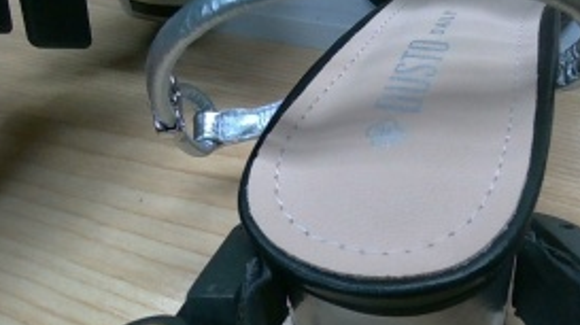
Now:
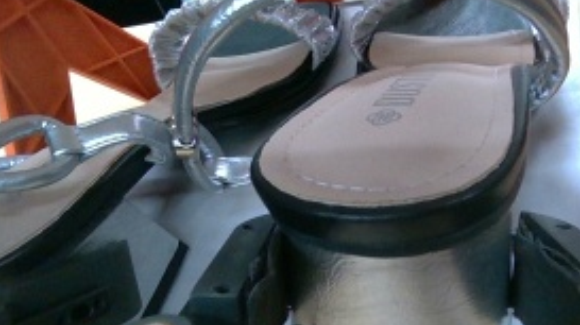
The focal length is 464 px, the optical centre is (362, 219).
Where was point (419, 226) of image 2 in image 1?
moved
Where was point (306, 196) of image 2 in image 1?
moved
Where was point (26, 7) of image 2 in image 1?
out of view
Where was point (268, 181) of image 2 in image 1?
on the gripper
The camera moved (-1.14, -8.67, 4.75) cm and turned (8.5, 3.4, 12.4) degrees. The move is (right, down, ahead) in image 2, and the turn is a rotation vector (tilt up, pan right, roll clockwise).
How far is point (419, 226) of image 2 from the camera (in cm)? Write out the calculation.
Match in image 1: it moved, so can't triangulate
Depth by eye ≈ 7.3 cm
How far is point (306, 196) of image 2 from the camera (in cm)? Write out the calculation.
Match in image 1: it moved, so can't triangulate
Depth by eye ≈ 7.7 cm
